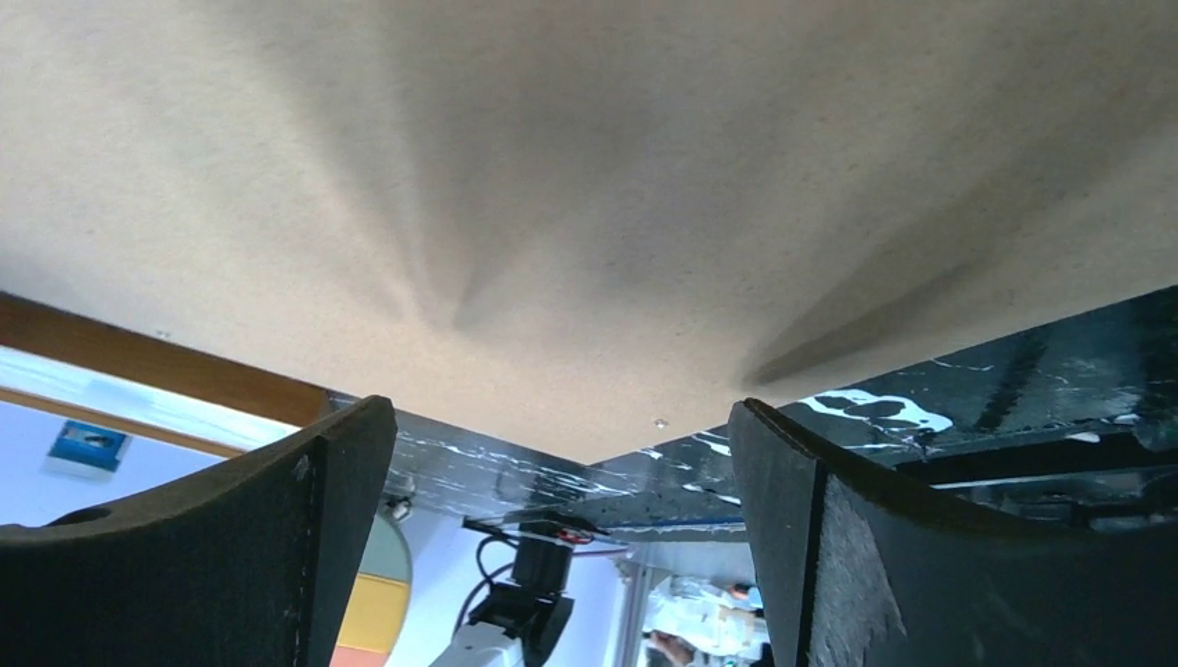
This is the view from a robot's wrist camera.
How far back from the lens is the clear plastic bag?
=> 1064 millimeters
